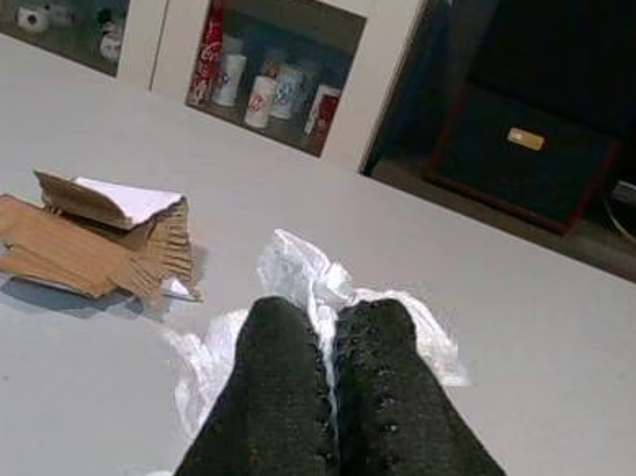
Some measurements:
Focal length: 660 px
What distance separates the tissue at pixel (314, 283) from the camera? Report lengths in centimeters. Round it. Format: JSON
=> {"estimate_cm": 11}
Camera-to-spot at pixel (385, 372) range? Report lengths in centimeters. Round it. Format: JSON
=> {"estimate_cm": 8}
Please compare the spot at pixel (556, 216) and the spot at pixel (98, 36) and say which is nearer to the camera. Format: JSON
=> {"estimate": "spot at pixel (556, 216)"}
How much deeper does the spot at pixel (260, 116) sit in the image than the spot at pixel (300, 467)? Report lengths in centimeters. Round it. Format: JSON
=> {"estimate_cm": 101}
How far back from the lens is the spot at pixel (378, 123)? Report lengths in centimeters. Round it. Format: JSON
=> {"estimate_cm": 101}
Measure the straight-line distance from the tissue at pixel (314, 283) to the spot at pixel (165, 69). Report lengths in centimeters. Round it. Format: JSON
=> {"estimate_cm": 100}
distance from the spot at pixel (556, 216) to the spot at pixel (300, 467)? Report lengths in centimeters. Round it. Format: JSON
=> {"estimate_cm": 102}
